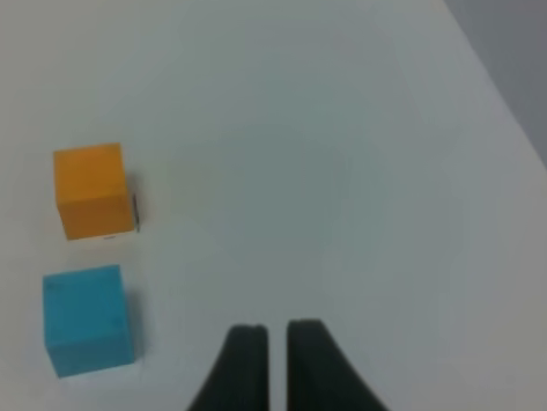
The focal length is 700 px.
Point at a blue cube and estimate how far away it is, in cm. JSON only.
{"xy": [87, 324], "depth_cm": 36.0}
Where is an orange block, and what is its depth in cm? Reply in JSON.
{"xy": [91, 197], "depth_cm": 41.0}
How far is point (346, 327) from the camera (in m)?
0.407
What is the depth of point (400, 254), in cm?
44.1
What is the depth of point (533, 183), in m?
0.483
